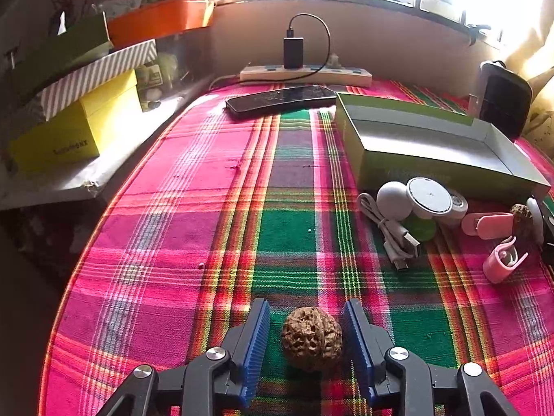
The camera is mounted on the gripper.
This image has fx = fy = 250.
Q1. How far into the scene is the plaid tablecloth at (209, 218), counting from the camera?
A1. approximately 17 centimeters

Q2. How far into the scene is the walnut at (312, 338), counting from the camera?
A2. approximately 10 centimeters

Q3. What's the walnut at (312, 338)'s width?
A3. approximately 3 centimeters

